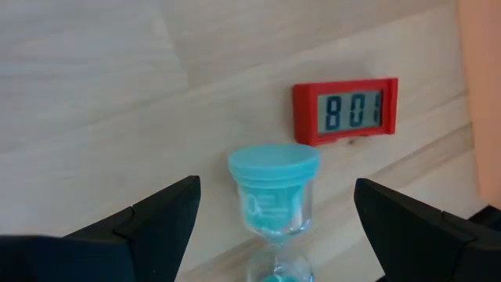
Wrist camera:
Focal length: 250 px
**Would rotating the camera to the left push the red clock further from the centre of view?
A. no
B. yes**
B

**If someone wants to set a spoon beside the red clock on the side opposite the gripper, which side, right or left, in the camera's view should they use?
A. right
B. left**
A

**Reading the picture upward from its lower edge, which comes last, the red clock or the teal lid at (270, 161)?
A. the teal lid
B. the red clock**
B

